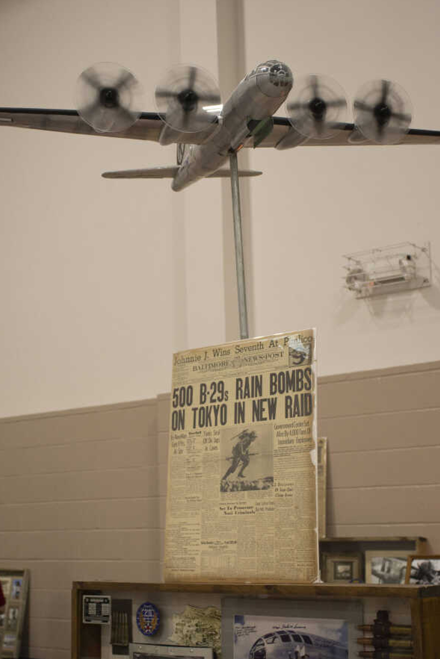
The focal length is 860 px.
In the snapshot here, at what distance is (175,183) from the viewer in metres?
3.15

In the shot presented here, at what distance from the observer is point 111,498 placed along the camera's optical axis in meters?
5.72

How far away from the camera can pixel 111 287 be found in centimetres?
612

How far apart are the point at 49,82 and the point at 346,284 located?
3243 mm

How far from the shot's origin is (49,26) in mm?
6898

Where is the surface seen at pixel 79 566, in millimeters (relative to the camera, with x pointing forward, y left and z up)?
(5806, 950, -1612)

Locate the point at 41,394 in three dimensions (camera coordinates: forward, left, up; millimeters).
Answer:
(6397, 1331, -484)

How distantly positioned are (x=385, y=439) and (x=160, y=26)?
3410 millimetres

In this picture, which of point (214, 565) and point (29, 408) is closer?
point (214, 565)

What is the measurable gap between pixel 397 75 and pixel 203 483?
3435mm

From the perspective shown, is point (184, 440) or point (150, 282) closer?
point (184, 440)

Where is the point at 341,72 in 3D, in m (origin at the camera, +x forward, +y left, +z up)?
(5.14, -0.72, 1.53)

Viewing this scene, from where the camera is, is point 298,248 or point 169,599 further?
point 298,248

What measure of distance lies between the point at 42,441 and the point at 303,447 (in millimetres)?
4401

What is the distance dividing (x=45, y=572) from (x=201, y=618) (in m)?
4.17

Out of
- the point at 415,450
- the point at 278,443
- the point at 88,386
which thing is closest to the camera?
the point at 278,443

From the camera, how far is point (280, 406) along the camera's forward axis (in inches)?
84.3

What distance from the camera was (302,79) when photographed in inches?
107

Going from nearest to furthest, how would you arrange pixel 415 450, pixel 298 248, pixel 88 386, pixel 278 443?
pixel 278 443 → pixel 415 450 → pixel 298 248 → pixel 88 386

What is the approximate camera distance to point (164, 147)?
609 centimetres

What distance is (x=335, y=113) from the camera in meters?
2.81

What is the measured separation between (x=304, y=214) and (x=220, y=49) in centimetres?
128

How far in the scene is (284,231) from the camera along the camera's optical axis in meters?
5.28
